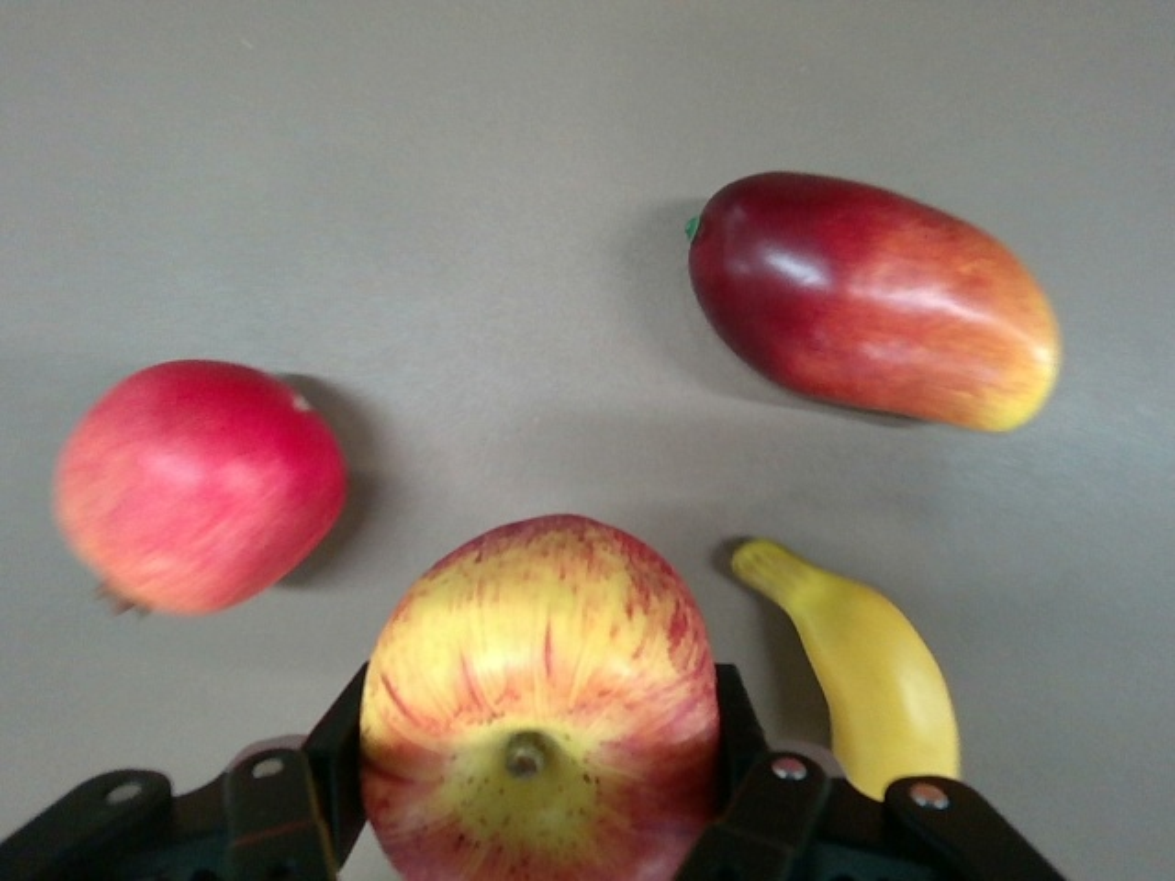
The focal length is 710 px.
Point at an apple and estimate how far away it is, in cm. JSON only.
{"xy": [540, 711], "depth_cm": 11.4}
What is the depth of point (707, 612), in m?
0.264
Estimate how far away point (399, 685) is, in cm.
11.9
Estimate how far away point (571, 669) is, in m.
0.114
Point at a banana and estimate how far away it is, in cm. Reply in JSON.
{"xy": [891, 711], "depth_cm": 22.8}
